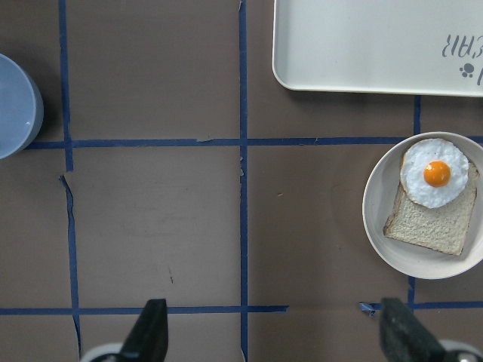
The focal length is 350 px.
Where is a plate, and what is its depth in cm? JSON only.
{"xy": [415, 260], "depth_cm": 48.3}
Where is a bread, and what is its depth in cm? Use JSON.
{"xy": [438, 229], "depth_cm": 47.4}
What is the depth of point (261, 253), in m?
0.49
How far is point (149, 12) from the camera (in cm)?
46.5
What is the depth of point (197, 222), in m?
0.49
